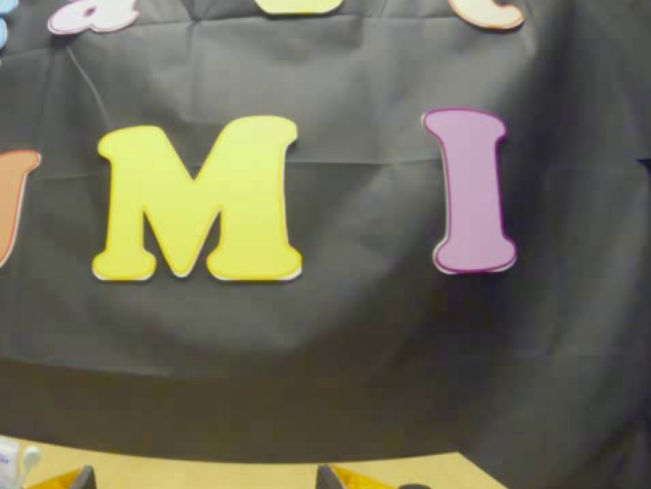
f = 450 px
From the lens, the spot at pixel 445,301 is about 0.692 m away.
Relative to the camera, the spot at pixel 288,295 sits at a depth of 0.682 m.
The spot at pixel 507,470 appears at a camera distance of 0.681 m.
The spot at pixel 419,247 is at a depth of 0.689 m.
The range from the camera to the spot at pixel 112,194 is 0.704 m.
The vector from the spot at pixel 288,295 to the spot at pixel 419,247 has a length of 0.226 m.
